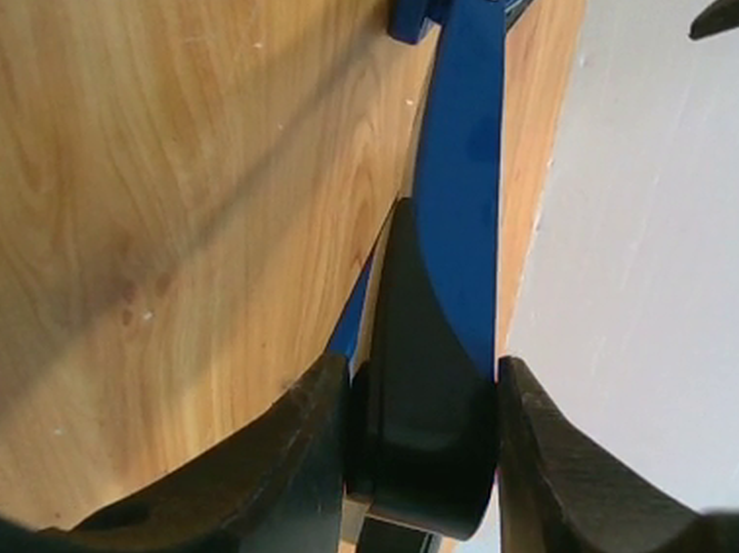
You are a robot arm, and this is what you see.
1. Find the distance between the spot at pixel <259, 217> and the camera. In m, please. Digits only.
0.20
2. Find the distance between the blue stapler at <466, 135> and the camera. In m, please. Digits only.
0.17
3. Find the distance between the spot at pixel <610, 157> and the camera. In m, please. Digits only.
0.55
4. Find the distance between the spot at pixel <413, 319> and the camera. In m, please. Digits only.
0.14
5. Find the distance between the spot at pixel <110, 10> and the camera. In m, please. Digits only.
0.13
